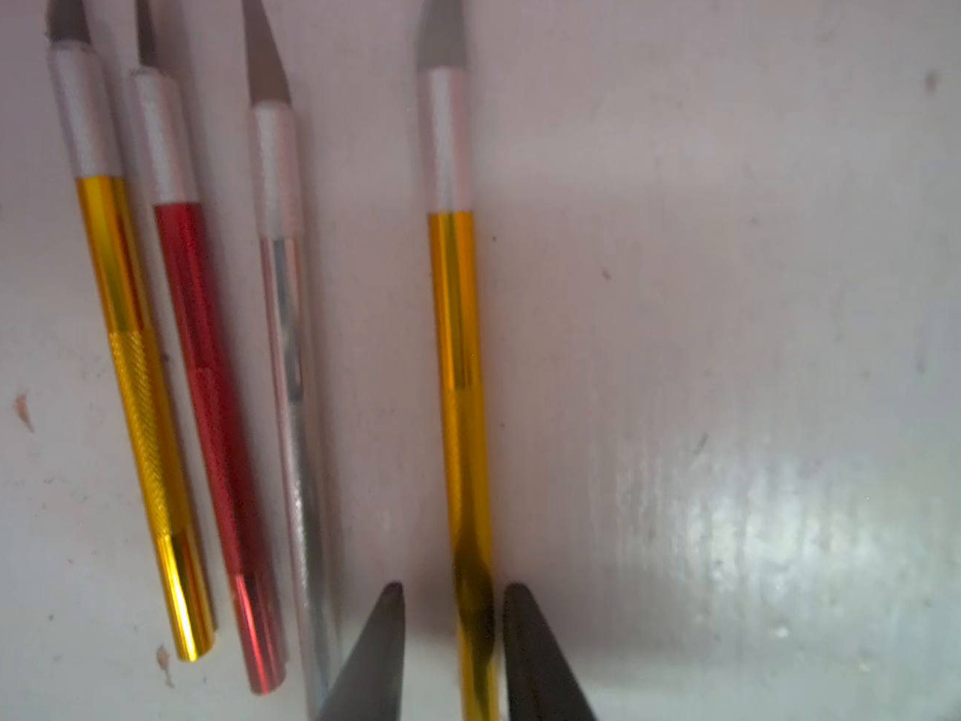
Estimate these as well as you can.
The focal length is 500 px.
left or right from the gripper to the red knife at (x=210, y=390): left
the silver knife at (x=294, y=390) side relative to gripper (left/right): left
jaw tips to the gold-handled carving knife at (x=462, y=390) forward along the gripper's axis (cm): 1.0
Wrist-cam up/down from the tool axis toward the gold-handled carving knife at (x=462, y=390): up
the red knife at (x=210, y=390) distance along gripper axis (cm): 1.7
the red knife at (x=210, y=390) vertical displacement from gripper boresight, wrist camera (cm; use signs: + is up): 3.7
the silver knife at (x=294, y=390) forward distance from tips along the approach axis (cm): 1.4
